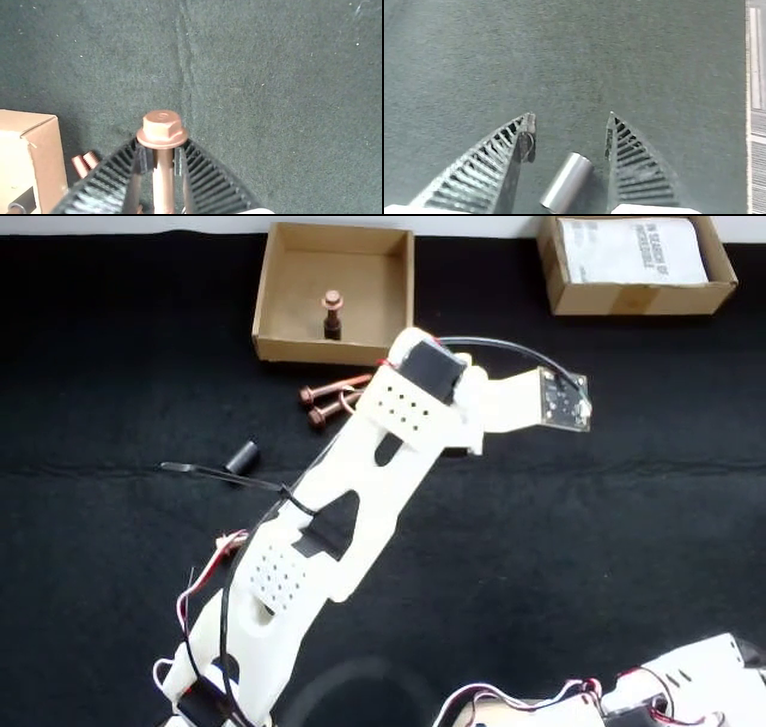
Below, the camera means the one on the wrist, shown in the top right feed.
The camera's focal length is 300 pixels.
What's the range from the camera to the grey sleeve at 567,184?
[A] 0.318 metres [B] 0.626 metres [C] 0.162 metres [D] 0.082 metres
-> C
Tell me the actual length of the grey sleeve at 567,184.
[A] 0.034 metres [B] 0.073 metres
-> A
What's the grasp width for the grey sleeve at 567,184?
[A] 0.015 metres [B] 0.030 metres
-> A
